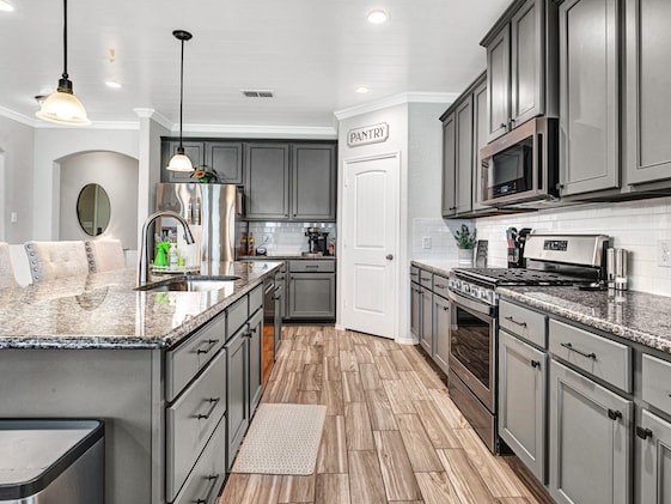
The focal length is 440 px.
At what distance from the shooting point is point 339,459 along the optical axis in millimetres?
2185

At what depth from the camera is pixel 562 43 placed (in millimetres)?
2157

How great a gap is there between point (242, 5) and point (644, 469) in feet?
10.5

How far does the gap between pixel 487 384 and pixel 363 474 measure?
807 mm

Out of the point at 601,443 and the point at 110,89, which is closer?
the point at 601,443

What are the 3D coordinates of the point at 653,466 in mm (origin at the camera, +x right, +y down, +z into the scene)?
(841, 566, 1131)

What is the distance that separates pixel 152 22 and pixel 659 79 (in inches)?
126

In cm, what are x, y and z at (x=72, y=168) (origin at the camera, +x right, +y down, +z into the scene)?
(-414, -132, 695)

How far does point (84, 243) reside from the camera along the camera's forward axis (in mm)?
3269

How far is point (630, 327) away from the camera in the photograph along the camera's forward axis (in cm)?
122

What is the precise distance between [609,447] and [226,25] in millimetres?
3388

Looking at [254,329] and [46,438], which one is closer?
[46,438]

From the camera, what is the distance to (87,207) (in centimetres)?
693

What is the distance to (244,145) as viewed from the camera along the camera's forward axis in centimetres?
594

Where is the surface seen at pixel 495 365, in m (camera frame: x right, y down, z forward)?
(0.83, 0.58, 2.22)

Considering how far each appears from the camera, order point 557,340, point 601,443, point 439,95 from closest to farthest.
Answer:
point 601,443
point 557,340
point 439,95

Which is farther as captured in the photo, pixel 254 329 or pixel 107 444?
pixel 254 329

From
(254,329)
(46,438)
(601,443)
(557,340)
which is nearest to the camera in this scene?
(46,438)

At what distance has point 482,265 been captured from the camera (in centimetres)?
404

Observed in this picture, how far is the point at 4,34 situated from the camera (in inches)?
136

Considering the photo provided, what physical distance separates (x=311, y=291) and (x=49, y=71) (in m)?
3.58

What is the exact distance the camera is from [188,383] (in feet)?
4.23

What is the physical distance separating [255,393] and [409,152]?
3.04m
